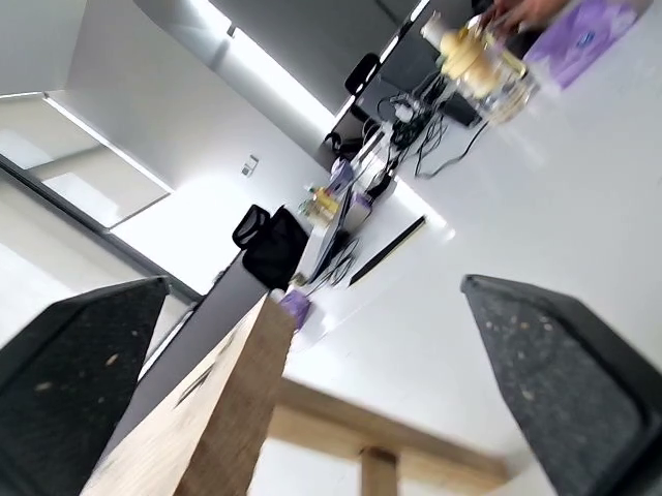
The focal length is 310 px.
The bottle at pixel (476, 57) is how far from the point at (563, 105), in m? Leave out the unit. 0.170
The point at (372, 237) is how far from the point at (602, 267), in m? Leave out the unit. 0.549
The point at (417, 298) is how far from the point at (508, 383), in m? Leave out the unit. 0.410
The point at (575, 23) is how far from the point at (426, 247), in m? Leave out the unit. 0.408
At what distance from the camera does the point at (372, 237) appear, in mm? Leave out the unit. 804
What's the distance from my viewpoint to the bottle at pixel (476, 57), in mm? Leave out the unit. 545
